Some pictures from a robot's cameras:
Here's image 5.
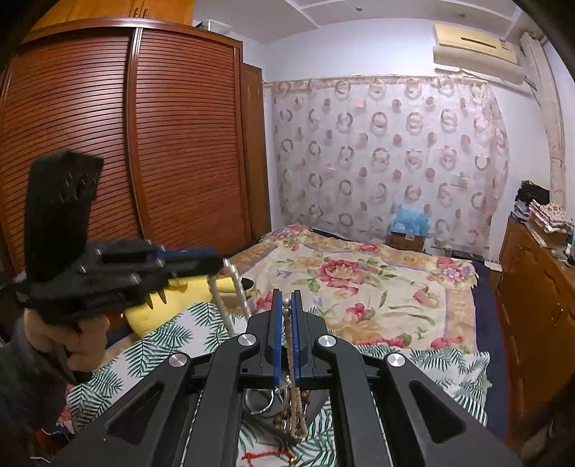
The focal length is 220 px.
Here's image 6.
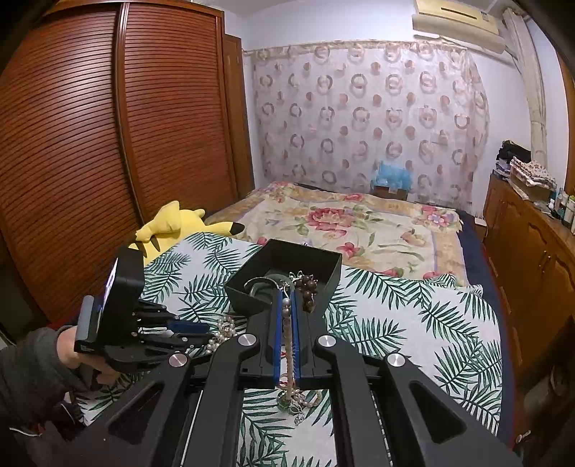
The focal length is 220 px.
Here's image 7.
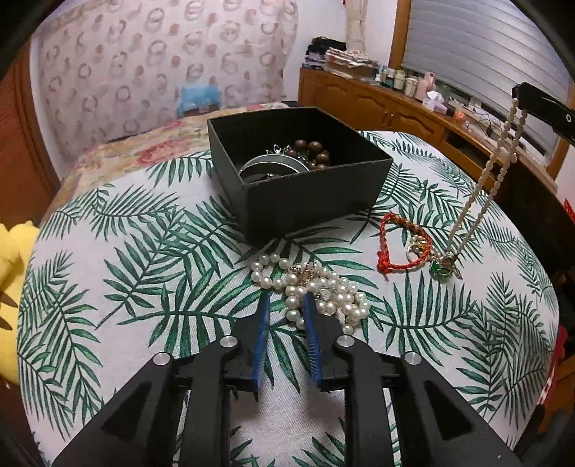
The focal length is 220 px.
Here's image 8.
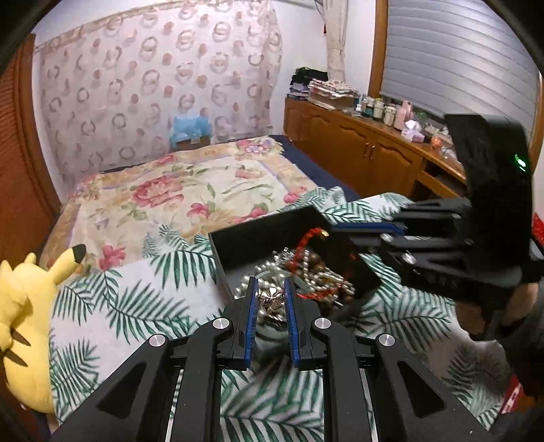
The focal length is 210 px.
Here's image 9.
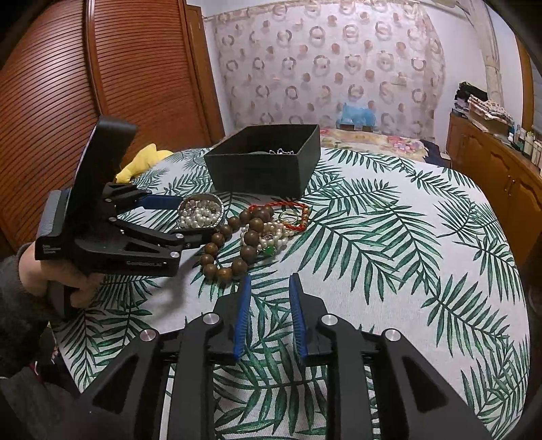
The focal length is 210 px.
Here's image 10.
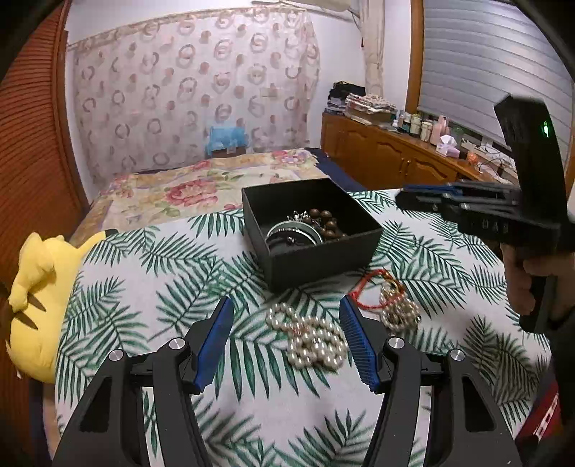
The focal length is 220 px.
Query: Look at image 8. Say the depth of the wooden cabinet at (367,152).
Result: 1.268 metres.
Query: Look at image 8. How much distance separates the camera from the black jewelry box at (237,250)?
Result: 0.226 metres.
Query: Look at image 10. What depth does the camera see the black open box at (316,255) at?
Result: 0.205 metres.
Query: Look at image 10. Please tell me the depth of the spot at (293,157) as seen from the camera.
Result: 1.358 metres.
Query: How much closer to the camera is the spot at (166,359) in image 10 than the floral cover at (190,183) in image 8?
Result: 0.857 metres.
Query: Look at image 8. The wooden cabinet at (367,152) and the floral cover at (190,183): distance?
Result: 1.145 metres.
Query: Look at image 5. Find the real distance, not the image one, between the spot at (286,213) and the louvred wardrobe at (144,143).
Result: 1.816 metres.
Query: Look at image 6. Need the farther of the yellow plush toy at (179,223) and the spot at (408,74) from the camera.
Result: The spot at (408,74).
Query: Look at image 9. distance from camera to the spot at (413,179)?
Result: 0.245 metres.
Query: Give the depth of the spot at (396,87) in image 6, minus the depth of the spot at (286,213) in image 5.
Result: -1.080 metres.
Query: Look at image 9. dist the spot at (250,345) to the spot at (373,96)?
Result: 2.135 metres.
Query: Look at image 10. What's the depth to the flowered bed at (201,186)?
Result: 1.027 metres.
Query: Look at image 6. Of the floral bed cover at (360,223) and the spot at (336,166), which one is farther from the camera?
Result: The spot at (336,166).
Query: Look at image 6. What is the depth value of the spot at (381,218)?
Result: 1.133 metres.
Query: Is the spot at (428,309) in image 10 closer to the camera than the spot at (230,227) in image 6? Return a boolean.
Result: True
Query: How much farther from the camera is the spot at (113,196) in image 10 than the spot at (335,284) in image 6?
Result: 0.560 metres.
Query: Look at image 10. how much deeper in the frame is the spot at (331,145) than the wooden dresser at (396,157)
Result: 0.675 metres.
